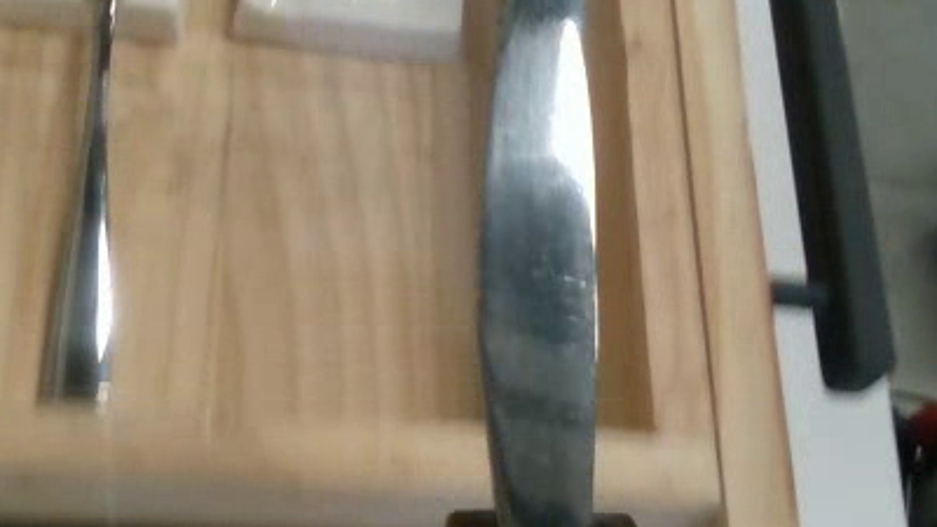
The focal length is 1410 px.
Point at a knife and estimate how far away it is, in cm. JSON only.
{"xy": [537, 258], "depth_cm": 17.9}
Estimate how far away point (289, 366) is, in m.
0.428
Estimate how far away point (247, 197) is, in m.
0.448
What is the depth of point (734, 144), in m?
0.367
